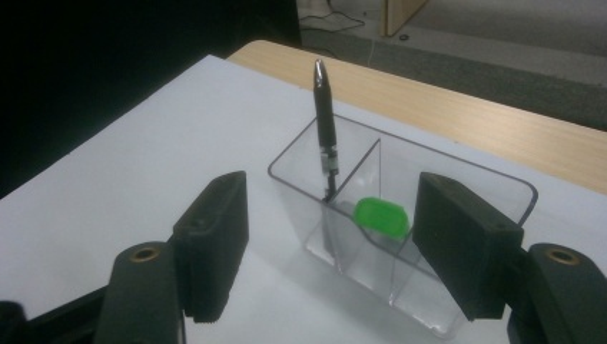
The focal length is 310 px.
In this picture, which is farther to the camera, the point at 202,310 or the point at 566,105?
the point at 566,105

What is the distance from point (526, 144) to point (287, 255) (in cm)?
26.5

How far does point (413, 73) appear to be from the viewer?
56.97 inches

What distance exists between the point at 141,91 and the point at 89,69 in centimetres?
18.3

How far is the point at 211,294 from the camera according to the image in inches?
2.75

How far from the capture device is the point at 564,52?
137.3 centimetres

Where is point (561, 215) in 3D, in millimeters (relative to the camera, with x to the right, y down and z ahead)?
(203, 34, 242)

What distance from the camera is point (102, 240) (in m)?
0.308

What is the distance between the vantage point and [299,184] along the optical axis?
208 mm

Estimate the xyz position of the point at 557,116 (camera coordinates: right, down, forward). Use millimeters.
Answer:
(962, -209, 1167)

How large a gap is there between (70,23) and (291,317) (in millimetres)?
1021

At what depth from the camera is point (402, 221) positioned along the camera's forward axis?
13.9 centimetres

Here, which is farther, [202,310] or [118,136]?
[118,136]

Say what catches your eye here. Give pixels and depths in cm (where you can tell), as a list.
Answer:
- green-capped marker [382, 217]: 14.1 cm
- clear organizer [494, 189]
- black pen [325, 129]: 20.1 cm

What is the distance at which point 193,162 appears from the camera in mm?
354

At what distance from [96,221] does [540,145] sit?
0.463 m

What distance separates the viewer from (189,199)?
32.1 cm

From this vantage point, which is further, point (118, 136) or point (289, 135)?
point (118, 136)
